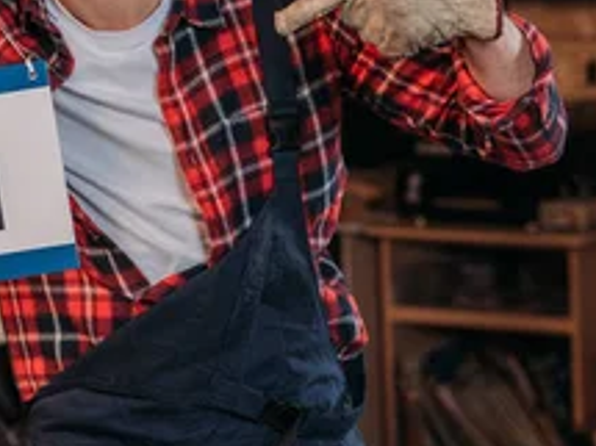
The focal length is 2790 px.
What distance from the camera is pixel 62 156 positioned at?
3.16 metres

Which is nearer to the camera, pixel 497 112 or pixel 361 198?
pixel 497 112

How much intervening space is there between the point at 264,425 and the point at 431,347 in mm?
4513

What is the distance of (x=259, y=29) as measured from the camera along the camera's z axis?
317 cm

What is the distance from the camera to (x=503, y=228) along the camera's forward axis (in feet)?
24.0

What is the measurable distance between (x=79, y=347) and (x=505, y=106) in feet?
1.87

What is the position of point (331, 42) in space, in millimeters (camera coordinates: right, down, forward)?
(38, -206, 3192)

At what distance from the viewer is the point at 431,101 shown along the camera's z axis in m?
3.12

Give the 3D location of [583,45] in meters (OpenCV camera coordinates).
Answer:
(0.81, -0.50, 7.87)

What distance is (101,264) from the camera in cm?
318

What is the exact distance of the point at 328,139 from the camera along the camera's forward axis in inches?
128

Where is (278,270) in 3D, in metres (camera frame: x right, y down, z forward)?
(-0.02, 0.05, 3.14)

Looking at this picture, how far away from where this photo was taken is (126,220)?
3190 mm

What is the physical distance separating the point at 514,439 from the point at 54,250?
172 inches

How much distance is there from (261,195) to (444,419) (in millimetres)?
4344

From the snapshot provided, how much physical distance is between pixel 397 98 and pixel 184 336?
0.36 m

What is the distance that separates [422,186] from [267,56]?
171 inches

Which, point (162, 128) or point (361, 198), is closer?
point (162, 128)

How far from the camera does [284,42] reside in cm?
317

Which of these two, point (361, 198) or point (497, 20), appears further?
point (361, 198)

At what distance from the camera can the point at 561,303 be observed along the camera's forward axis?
7374mm
